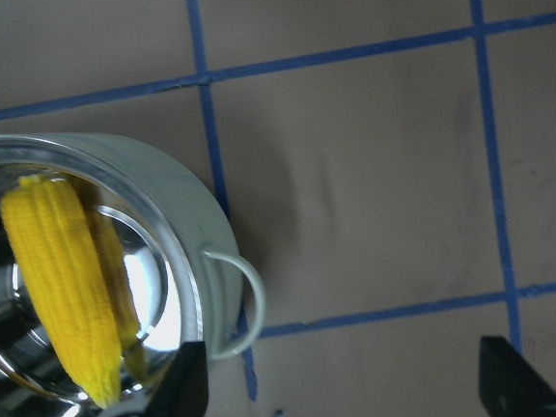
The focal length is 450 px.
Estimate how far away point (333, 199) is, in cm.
39.5
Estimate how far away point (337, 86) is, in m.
0.386
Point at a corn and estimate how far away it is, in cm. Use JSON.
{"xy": [69, 270], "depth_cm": 31.1}
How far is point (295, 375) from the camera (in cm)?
41.1
